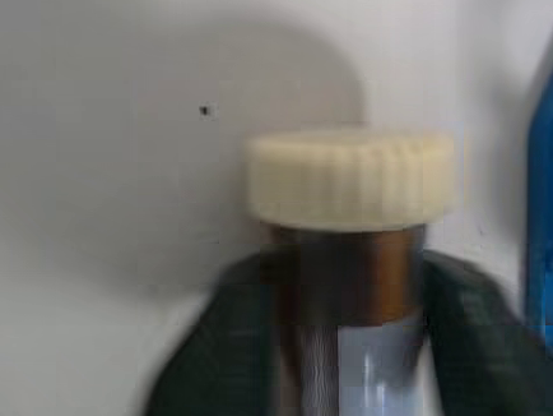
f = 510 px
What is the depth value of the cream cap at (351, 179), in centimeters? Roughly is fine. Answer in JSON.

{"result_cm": 7}

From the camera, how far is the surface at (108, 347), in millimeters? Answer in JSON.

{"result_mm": 102}

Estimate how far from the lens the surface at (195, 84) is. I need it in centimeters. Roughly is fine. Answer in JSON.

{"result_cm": 9}

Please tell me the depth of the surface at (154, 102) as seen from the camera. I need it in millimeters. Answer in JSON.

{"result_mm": 94}

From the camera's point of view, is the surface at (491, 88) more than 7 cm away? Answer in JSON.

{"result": true}

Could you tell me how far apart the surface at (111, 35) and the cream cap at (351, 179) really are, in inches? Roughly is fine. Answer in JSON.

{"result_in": 2}

